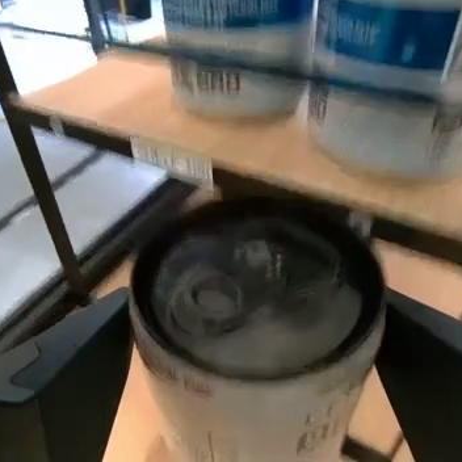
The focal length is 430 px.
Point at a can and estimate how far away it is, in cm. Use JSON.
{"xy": [244, 415], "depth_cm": 8.3}
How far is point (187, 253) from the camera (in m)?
0.099
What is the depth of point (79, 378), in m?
0.073
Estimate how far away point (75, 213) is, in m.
1.700
